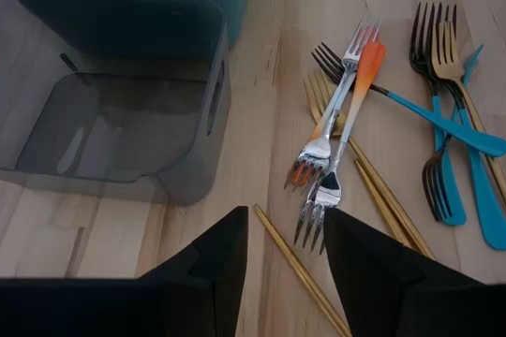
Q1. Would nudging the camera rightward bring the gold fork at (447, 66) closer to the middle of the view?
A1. yes

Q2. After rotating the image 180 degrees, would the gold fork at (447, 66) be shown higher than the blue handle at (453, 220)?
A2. no

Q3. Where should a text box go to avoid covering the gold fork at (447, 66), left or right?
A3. left

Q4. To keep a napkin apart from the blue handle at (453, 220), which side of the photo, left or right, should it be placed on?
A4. left

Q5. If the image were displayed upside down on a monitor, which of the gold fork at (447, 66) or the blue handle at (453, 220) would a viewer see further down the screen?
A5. the gold fork

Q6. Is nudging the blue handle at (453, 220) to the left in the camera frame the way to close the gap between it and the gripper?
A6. yes

